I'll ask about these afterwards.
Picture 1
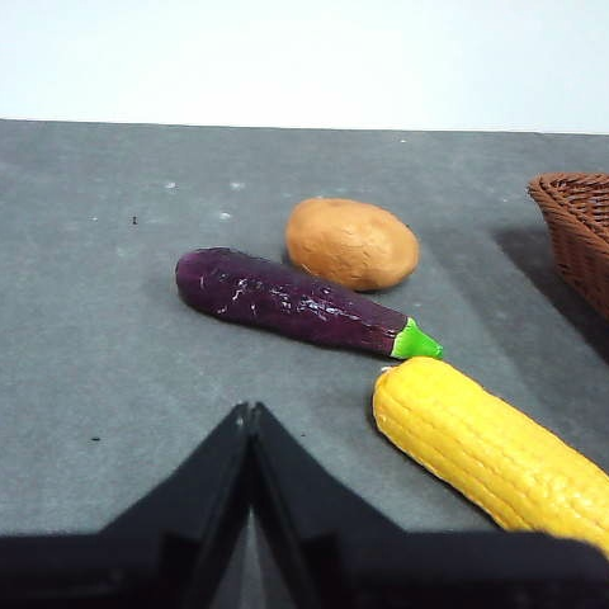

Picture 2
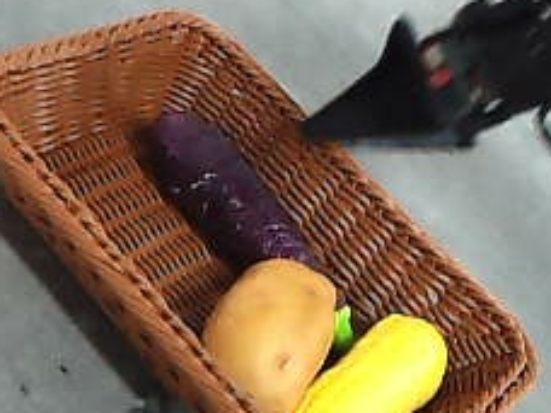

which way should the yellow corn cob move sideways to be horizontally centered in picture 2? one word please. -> left
